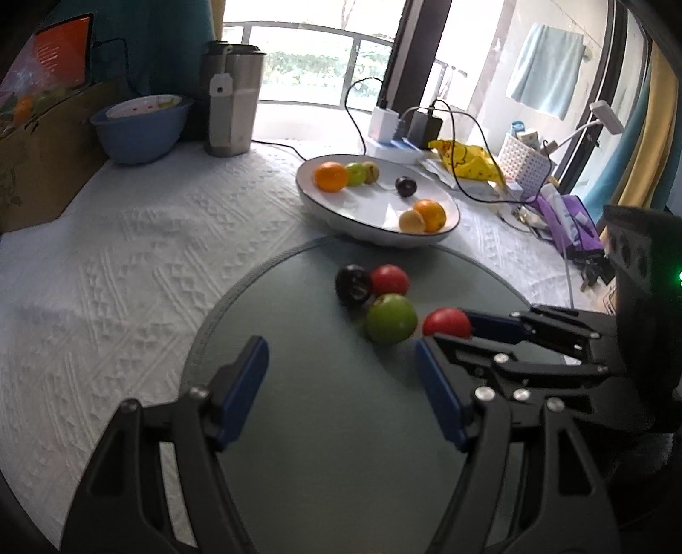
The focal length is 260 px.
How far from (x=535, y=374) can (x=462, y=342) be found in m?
0.047

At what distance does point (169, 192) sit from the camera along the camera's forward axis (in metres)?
0.233

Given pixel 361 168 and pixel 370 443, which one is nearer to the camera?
pixel 370 443

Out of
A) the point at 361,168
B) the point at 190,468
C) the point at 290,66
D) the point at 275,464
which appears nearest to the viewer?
the point at 190,468

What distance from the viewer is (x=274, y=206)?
249mm

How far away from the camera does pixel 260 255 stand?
200 millimetres

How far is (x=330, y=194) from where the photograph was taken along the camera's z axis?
0.270m

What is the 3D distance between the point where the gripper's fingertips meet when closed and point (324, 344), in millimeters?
29

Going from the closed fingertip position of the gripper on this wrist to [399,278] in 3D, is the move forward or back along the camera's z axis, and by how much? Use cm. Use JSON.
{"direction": "forward", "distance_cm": 4.4}

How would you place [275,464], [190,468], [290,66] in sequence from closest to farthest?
[190,468], [275,464], [290,66]

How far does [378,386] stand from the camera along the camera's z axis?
0.469 ft

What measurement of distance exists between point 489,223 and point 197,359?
376mm

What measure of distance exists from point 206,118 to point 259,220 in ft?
0.749

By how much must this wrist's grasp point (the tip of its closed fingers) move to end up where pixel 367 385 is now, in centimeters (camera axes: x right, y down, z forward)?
(1.7, 3.0, 1.2)

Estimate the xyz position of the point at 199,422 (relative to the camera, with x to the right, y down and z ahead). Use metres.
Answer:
(-0.041, 0.044, 0.060)

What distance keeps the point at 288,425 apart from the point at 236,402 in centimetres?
5.5

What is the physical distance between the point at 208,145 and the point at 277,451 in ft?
1.220

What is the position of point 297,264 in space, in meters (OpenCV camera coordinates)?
(-0.032, -0.008, 0.199)

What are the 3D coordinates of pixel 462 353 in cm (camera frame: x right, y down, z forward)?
(6.7, 4.3, 12.6)

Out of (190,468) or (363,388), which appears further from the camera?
(363,388)

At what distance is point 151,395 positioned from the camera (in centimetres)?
10.8

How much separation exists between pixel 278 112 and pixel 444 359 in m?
1.843

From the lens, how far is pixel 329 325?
0.167m

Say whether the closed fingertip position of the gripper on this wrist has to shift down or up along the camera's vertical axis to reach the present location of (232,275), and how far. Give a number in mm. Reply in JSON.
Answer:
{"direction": "up", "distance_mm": 34}

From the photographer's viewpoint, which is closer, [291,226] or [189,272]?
[189,272]

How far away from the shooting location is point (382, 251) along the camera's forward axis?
22.9 centimetres

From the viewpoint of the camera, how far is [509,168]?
0.410 meters
